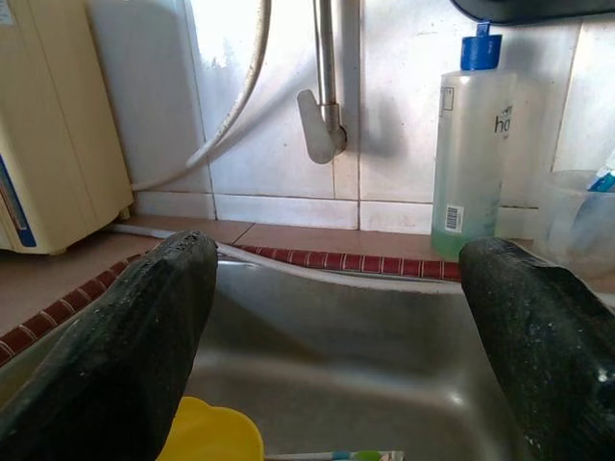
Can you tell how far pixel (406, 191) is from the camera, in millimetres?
About 439 mm from the camera.
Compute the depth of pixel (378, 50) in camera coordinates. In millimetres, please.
It's roughly 391 mm from the lens.
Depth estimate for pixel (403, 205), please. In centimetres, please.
44.5 cm, roughly.
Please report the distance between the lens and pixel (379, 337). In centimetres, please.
Approximately 39.8 cm.
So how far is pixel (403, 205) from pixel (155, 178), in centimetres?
That's roughly 32.6 cm.
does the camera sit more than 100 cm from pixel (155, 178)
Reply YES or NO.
NO
